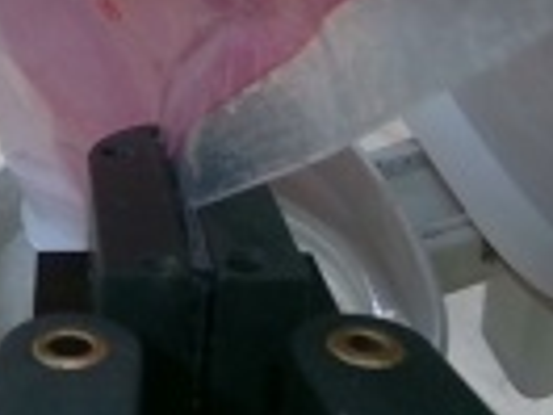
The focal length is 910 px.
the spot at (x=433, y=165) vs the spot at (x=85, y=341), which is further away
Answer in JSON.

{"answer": "spot at (x=433, y=165)"}

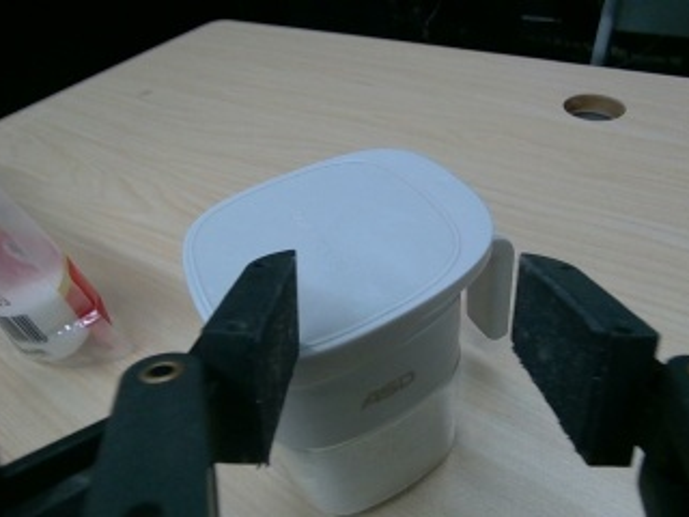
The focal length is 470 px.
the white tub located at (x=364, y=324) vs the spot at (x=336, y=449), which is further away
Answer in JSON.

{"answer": "spot at (x=336, y=449)"}

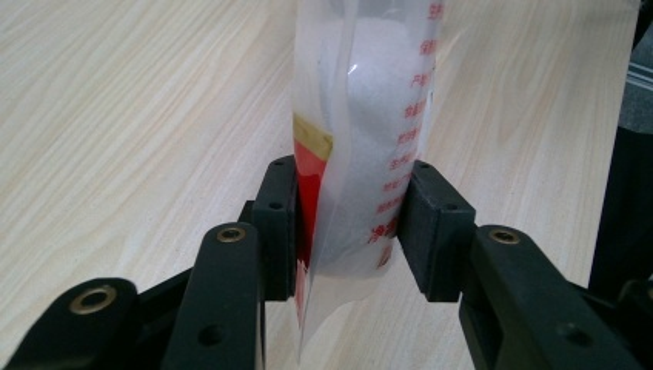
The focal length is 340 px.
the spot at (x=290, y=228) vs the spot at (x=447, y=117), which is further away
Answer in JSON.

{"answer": "spot at (x=447, y=117)"}

